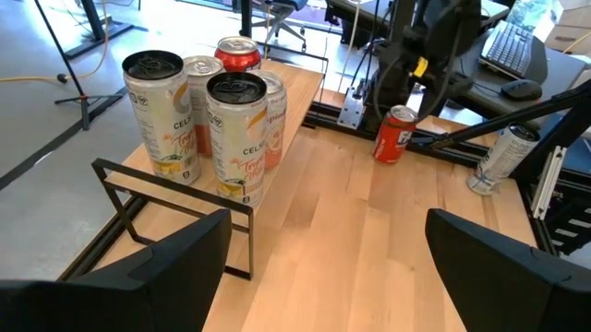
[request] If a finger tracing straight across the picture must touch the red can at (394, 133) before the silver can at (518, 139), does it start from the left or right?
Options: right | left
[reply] left
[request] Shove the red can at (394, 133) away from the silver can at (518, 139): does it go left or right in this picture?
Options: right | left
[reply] left
